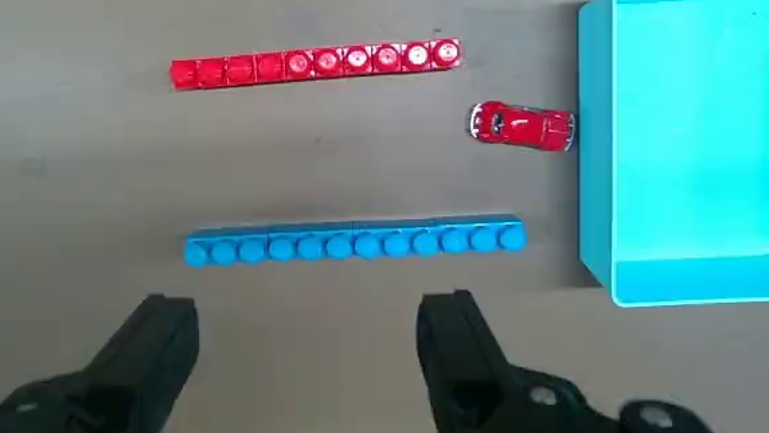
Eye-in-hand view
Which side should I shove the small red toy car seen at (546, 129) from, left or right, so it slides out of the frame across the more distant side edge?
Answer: Right.
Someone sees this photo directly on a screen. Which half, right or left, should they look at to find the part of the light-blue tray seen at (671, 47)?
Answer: Right.
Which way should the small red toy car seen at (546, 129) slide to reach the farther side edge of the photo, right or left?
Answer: Left.
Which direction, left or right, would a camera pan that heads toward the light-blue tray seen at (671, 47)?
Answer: Right.
